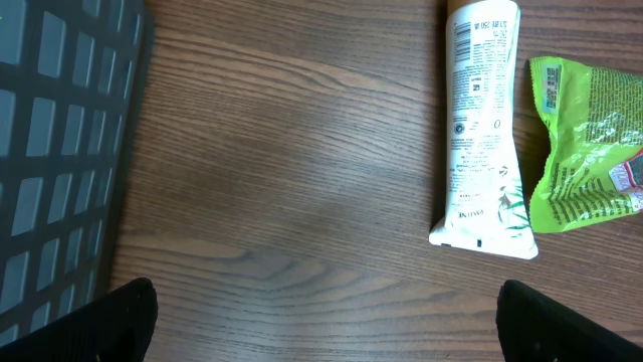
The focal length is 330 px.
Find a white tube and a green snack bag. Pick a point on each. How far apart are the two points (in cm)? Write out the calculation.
White tube: pixel (482, 121), depth ≈ 22.9 cm
Green snack bag: pixel (587, 141), depth ≈ 24.7 cm
Gap in the image plane ≈ 9.0 cm
Depth gap = 24.7 - 22.9 = 1.8 cm
Distance = √(gap in the image plane² + depth gap²) = √(9.0² + 1.8²) = 9.2 cm
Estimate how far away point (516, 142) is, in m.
0.273
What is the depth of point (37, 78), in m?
0.140
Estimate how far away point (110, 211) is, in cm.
24.7
